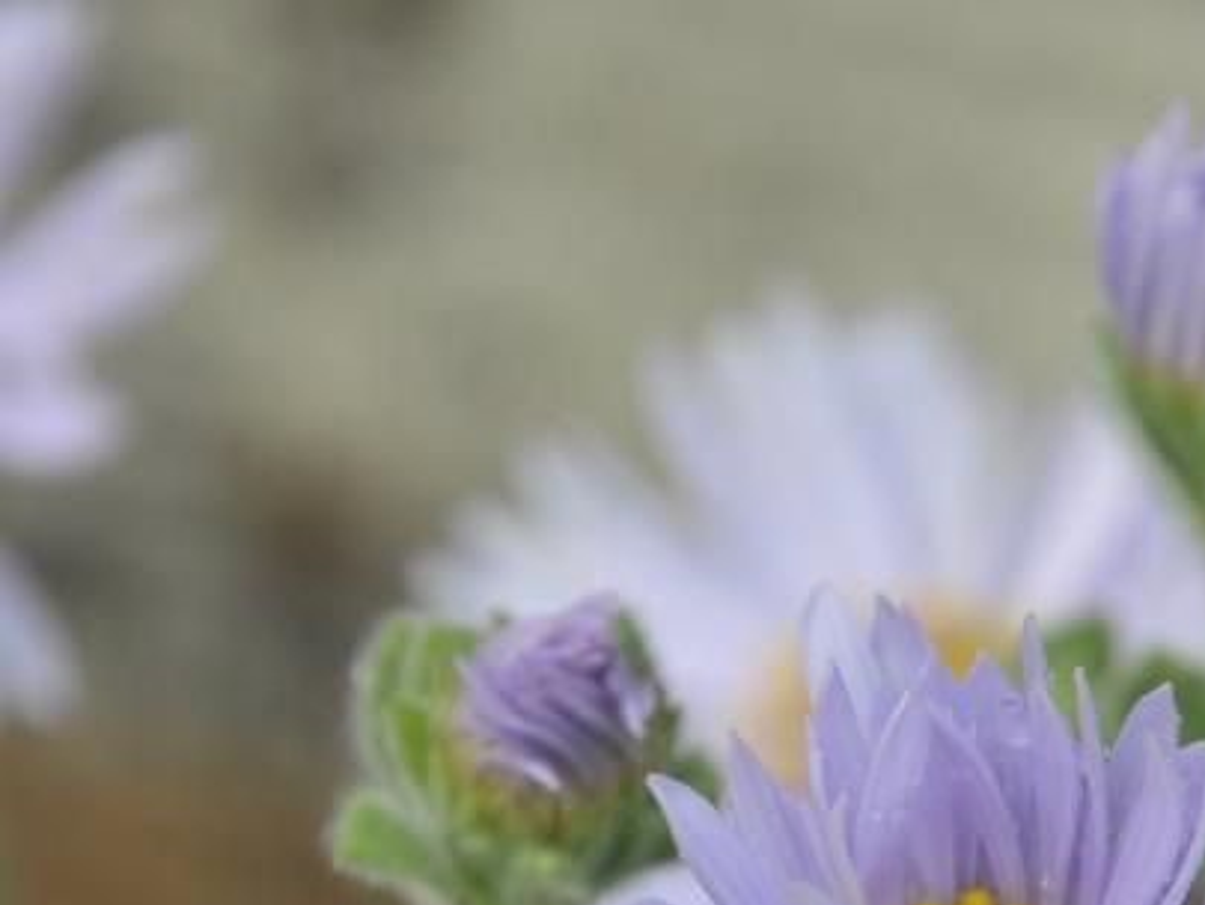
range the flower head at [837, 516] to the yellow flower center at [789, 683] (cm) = 0.9
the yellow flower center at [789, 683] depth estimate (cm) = 29.3
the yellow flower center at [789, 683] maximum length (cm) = 1.3
